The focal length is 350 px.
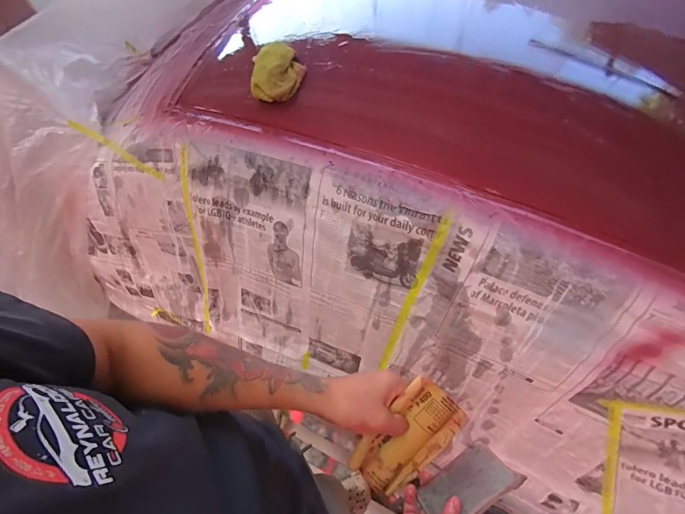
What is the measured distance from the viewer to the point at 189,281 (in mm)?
958

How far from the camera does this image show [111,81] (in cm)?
101.4

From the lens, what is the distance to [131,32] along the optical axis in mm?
1046

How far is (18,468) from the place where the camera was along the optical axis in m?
0.169

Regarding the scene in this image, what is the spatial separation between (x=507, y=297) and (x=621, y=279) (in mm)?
164

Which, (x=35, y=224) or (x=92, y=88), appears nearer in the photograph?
(x=92, y=88)

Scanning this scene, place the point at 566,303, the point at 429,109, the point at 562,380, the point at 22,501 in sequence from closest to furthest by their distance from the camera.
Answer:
the point at 22,501 < the point at 566,303 < the point at 562,380 < the point at 429,109

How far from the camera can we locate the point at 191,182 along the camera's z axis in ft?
2.525

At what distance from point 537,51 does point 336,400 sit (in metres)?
2.437

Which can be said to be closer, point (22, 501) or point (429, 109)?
point (22, 501)

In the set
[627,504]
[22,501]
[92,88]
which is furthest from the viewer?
[92,88]

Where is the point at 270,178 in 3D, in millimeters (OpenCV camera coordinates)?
(-142, -155, 697)

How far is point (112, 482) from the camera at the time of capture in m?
0.197

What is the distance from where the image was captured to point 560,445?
73.6cm

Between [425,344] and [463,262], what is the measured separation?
0.663 feet

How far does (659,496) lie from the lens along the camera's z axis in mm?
680

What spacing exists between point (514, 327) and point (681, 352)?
0.772ft

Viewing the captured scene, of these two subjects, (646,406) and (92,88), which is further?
(92,88)

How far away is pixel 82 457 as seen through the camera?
7.63 inches

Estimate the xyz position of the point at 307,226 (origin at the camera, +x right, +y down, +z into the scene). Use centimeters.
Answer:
(-7.0, -6.0, 71.1)

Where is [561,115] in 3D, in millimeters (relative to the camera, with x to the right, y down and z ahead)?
(973, -628, 1573)

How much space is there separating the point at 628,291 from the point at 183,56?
1.153 meters

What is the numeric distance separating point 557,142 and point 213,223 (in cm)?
150.8
